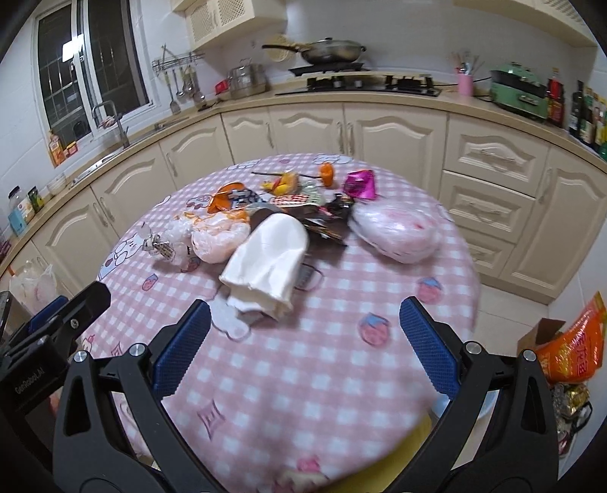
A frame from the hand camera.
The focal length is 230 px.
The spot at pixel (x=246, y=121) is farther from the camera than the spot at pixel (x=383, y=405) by 1.02 m.
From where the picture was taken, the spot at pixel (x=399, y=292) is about 0.20 m away.
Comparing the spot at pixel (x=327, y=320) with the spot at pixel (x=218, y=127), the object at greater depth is the spot at pixel (x=218, y=127).
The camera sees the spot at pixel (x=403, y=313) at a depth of 0.11 m.
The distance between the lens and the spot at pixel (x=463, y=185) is 0.71 m.
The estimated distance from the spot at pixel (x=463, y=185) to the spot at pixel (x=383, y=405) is 0.84 m.
